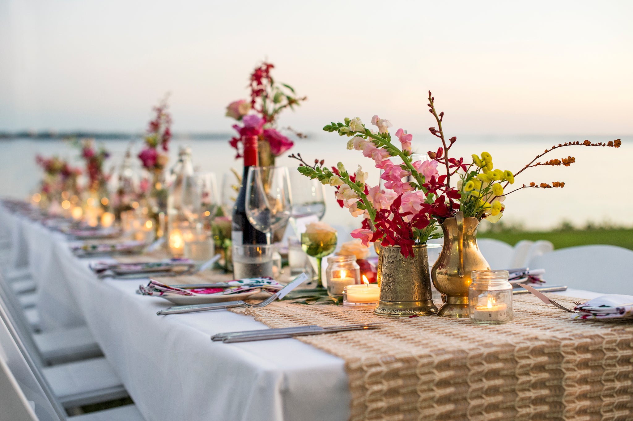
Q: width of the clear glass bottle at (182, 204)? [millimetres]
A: 93
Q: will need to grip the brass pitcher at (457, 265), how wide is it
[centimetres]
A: 8.6
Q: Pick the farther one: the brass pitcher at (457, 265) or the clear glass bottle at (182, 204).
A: clear glass bottle
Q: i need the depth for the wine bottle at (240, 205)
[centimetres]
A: 192.3
